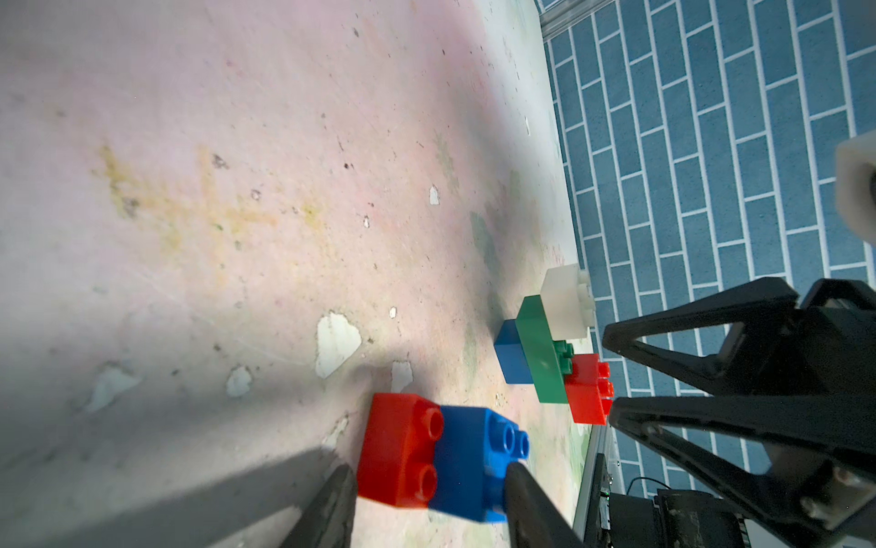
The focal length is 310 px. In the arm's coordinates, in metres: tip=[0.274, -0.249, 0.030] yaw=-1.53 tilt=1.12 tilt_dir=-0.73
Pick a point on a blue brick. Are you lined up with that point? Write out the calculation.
Blue brick: at (469, 460)
Where the gripper would land if lowered vertically: (428, 467)
Offset right in the image ≈ 0.004 m
Offset up in the image ≈ 0.003 m
Image right, in the arm's axes = (cos(yaw), sin(yaw)) = (cos(-1.53), sin(-1.53)) = (0.041, -0.999)
Image up, in the arm's axes = (-sin(yaw), cos(yaw)) = (0.999, 0.041)
Move = offset right × image right + offset up × image up = 0.004 × (0.041, -0.999) + 0.003 × (0.999, 0.041) = (0.003, -0.004) m
New position = tip + move = (0.274, -0.249) + (0.003, -0.004) = (0.277, -0.253) m
Distance to move = √(0.003² + (-0.004)²) = 0.005 m
Lined up (within 0.02 m)? 0.005 < 0.02, so yes
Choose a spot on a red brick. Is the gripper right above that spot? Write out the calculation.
Red brick: at (402, 451)
Where the gripper would land if lowered vertically: (428, 467)
Offset right in the image ≈ -0.010 m
Offset up in the image ≈ 0.006 m
Image right, in the arm's axes = (cos(yaw), sin(yaw)) = (cos(-1.53), sin(-1.53)) = (0.041, -0.999)
Image up, in the arm's axes = (-sin(yaw), cos(yaw)) = (0.999, 0.041)
Move = offset right × image right + offset up × image up = -0.010 × (0.041, -0.999) + 0.006 × (0.999, 0.041) = (0.006, 0.010) m
New position = tip + move = (0.274, -0.249) + (0.006, 0.010) = (0.280, -0.239) m
Distance to move = √(0.006² + 0.010²) = 0.012 m
Lined up (within 0.02 m)? 0.012 < 0.02, so yes
